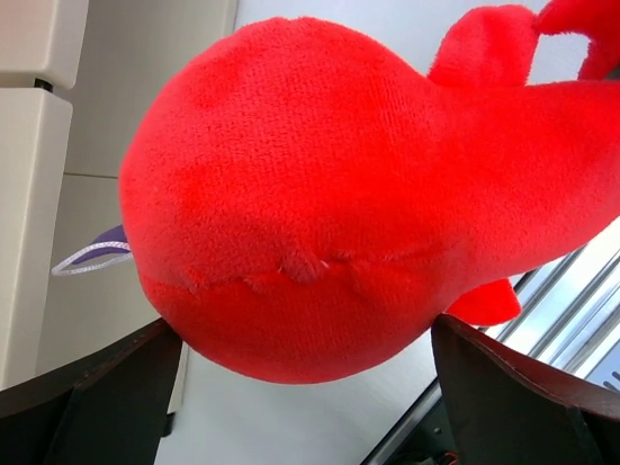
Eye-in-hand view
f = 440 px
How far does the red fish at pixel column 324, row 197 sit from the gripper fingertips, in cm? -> Distance is 6 cm.
